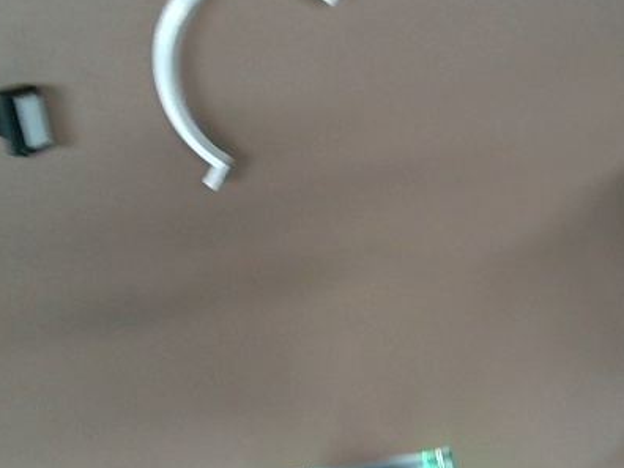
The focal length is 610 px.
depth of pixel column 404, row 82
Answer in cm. 48.8 centimetres.
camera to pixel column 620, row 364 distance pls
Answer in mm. 576 millimetres.
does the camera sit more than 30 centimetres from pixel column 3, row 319 Yes.
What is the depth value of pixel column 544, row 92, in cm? 48.0 centimetres.
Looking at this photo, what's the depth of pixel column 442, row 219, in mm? 530 millimetres.
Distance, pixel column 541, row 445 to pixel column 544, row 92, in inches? 14.8 inches.
